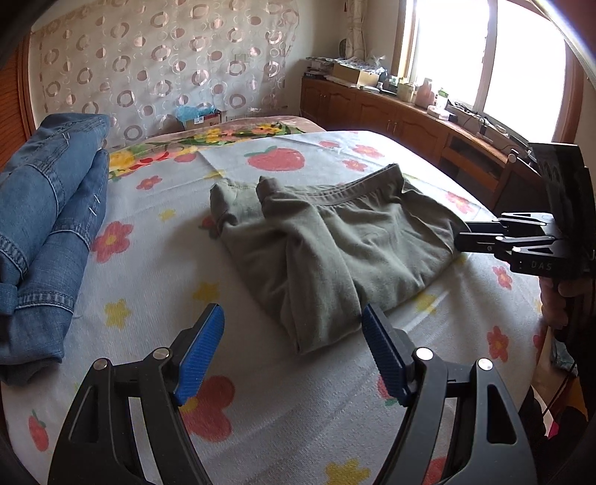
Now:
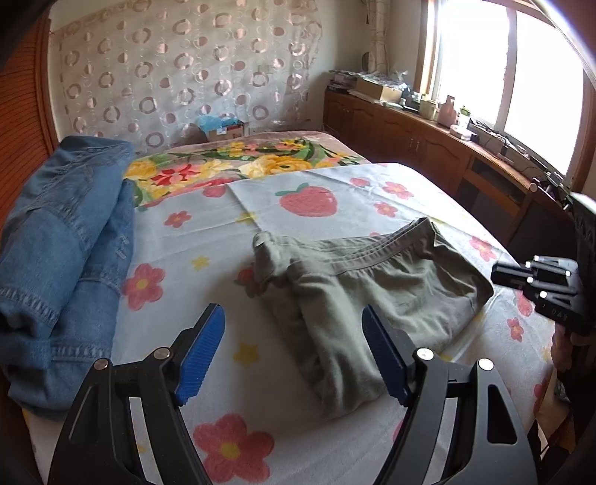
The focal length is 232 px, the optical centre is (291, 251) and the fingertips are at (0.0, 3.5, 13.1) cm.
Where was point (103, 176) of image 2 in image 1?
[80, 140]
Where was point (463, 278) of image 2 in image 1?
[437, 222]
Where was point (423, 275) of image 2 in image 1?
[391, 214]
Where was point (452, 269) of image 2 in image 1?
[423, 214]
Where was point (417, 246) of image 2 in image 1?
[384, 190]
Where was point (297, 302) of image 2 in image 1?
[255, 233]
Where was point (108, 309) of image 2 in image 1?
[75, 258]
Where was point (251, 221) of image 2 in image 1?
[219, 177]
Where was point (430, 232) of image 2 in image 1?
[399, 179]
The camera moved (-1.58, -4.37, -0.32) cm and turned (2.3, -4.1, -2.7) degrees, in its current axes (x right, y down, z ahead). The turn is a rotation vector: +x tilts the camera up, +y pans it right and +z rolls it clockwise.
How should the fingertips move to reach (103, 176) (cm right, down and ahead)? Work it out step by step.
Match in image 1: (80, 140)
Lens distortion: too large to triangulate
Depth: about 16.1 cm
Right of the camera: about -18.3 cm
Down from the camera: about -7.3 cm
From the fingertips = (right, down, depth) - fingertips = (-18.3, -7.3, 16.1) - (0.0, 3.5, 13.1) = (-18.3, -10.8, 3.0) cm
Between the fingers? no
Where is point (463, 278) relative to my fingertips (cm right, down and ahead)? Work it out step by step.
Match in image 1: (437, 222)
Lens distortion: too large to triangulate
Depth: about 19.8 cm
Right of the camera: about 18.6 cm
Down from the camera: about 2.8 cm
From the fingertips = (right, down, depth) - fingertips = (18.6, 2.8, 19.8) - (0.0, 3.5, 13.1) = (18.6, -0.7, 6.7) cm
Between the fingers? no
